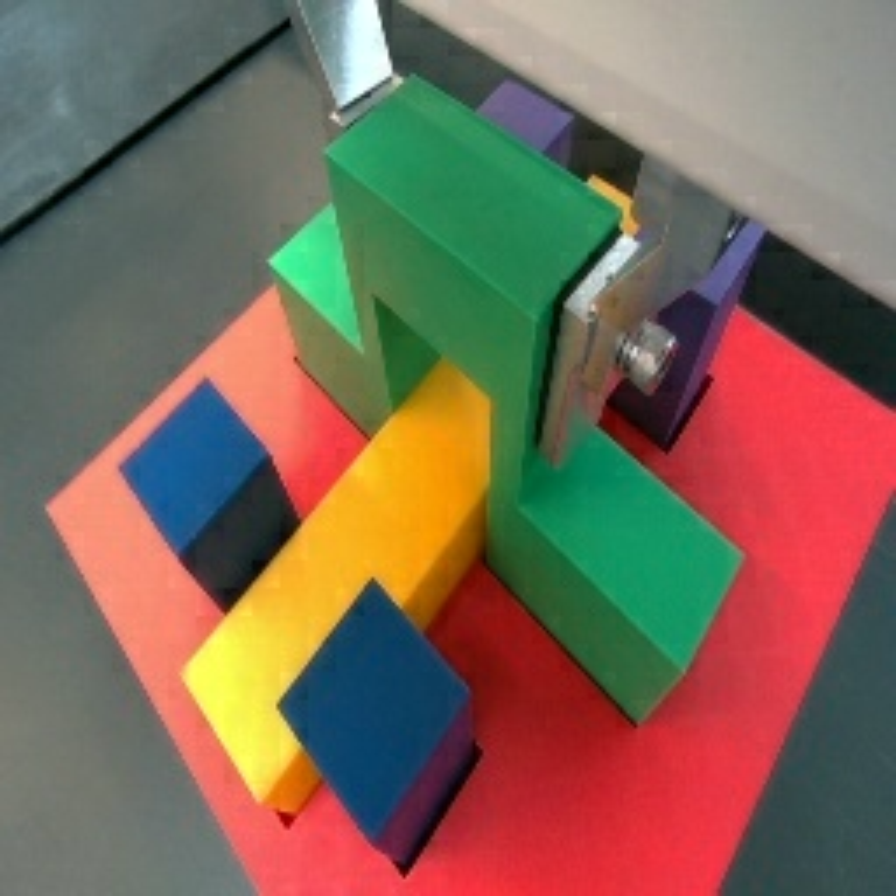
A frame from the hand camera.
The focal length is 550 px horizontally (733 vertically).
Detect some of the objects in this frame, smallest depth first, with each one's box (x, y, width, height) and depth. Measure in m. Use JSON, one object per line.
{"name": "blue block", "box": [280, 581, 196, 283], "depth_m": 0.115}
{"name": "blue block", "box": [122, 382, 176, 227], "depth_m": 0.140}
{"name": "purple block", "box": [609, 220, 157, 232], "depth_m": 0.157}
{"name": "yellow block", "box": [182, 360, 308, 452], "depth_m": 0.162}
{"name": "red board", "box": [49, 294, 847, 598], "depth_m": 0.190}
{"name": "purple block", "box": [480, 80, 94, 88], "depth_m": 0.192}

